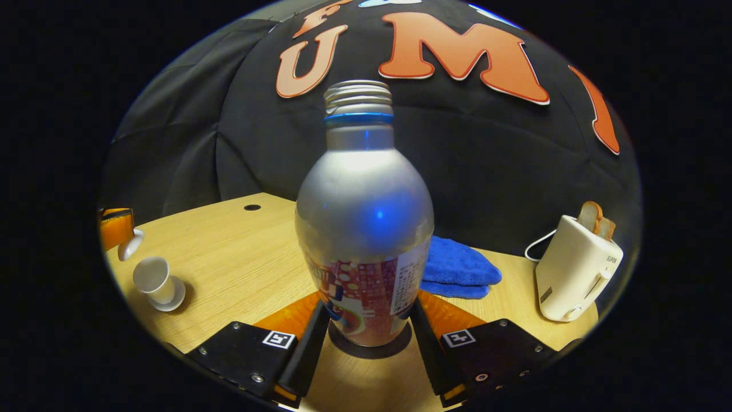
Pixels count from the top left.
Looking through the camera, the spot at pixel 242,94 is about 0.535 m away.
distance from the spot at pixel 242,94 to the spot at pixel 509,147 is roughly 1.023 m
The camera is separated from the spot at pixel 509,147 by 0.280 m.
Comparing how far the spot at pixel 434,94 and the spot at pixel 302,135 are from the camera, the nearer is the spot at pixel 434,94.
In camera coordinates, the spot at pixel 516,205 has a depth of 0.323 m.
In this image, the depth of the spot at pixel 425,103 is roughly 0.329 m.
